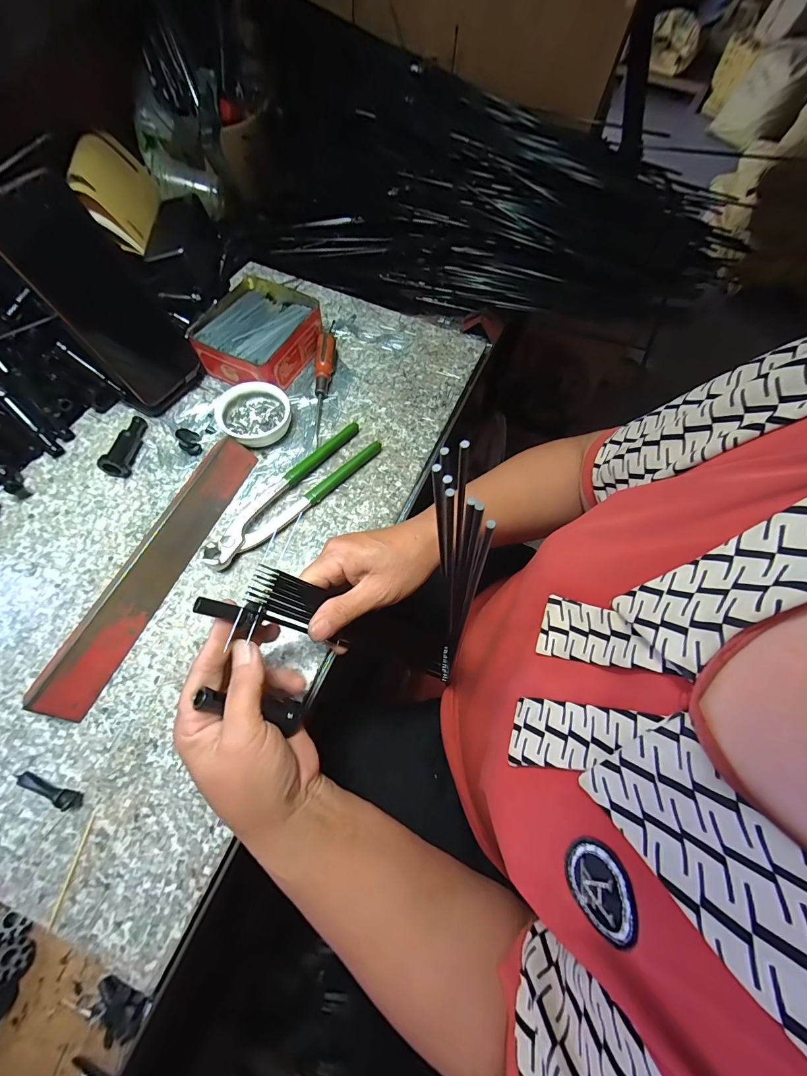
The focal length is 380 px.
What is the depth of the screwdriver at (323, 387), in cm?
43.0
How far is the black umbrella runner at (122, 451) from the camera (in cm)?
37.9
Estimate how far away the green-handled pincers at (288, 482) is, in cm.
37.4
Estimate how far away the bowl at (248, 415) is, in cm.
40.0
